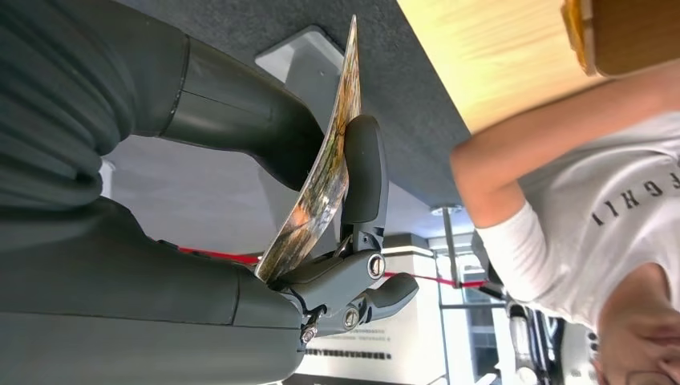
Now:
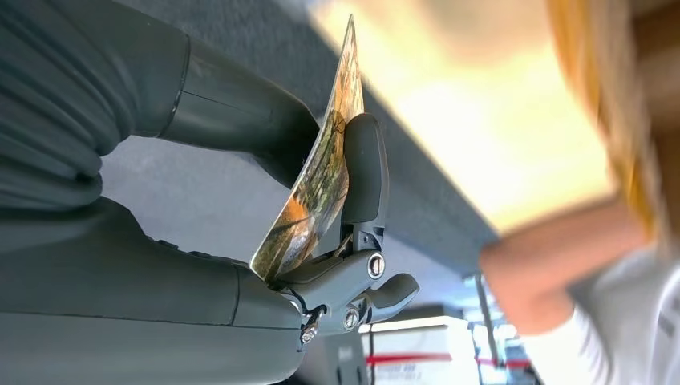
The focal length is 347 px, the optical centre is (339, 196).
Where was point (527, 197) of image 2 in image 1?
[499, 92]
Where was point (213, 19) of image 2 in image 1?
out of view
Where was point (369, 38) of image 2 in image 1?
out of view
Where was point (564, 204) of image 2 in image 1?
[530, 102]
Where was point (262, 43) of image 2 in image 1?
out of view
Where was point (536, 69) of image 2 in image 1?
out of view
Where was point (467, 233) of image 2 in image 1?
[438, 163]
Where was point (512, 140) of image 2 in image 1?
[491, 25]
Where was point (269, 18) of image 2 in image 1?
out of view
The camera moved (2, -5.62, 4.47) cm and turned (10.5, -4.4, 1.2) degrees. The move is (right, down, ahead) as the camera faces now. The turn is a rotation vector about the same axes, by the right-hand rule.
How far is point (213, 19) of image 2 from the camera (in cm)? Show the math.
Same point in image 1: out of view, so can't triangulate
Estimated depth ≈ 101.3 cm
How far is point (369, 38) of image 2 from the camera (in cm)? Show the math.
Same point in image 1: out of view, so can't triangulate
Estimated depth ≈ 20.1 cm
